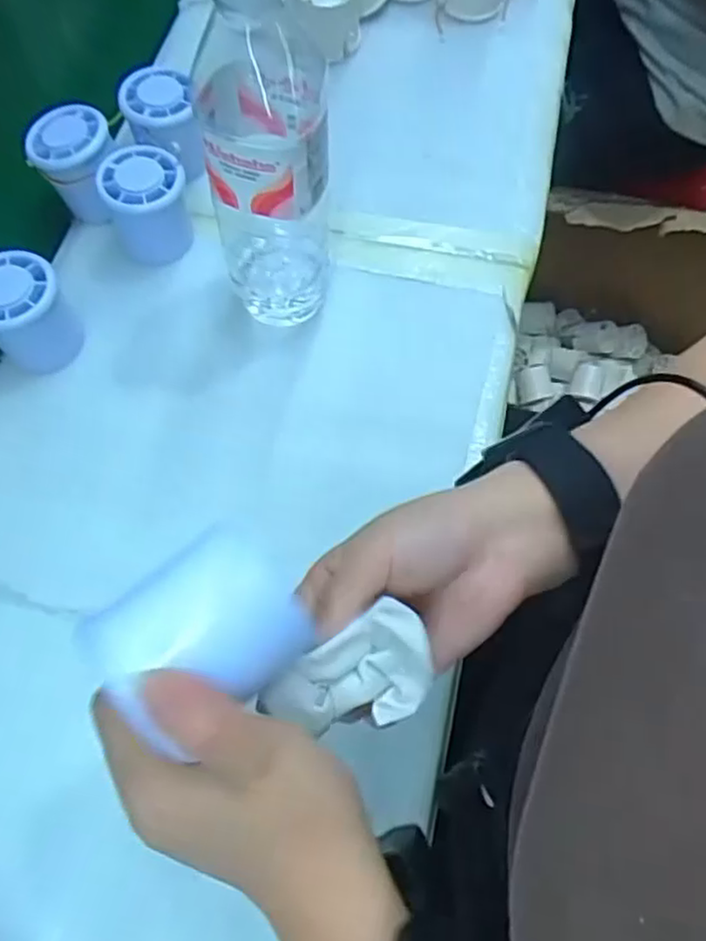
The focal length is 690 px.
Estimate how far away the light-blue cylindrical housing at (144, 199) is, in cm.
46.9
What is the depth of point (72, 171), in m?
0.454
